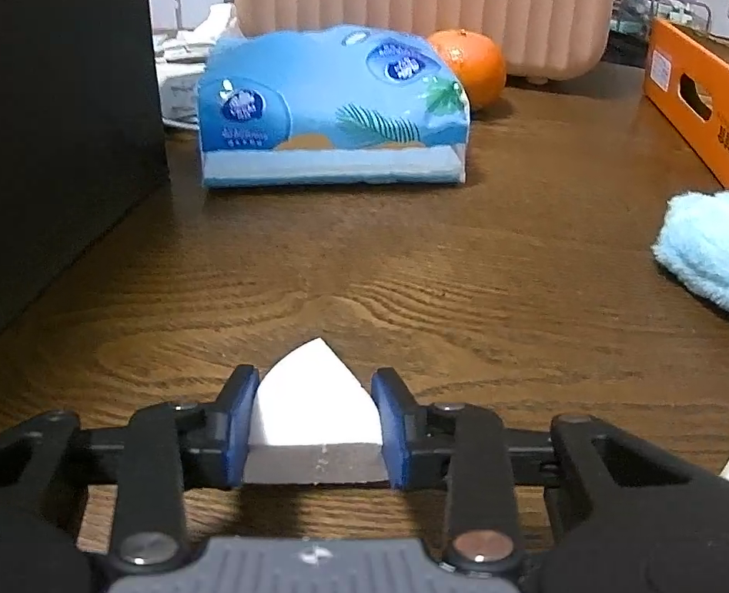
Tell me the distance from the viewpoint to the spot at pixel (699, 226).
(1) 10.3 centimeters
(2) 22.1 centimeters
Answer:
2
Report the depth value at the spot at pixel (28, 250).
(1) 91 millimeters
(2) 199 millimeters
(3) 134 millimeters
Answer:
2
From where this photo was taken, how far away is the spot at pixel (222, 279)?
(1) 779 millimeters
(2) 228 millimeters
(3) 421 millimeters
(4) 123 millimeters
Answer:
2
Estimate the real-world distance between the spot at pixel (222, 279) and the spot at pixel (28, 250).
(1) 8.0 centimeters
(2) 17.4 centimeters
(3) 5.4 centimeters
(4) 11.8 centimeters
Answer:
1
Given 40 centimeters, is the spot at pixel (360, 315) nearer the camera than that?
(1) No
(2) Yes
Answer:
2
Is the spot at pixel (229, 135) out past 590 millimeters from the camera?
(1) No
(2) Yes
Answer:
1
